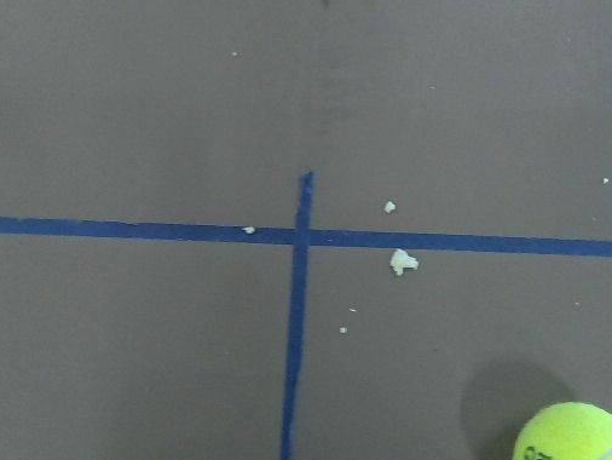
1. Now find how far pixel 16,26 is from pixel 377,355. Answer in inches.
Approx. 11.8 inches
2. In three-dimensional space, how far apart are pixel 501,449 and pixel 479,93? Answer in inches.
Approx. 8.6 inches
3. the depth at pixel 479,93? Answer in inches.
Approx. 13.7 inches
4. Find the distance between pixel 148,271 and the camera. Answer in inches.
Approx. 13.4 inches
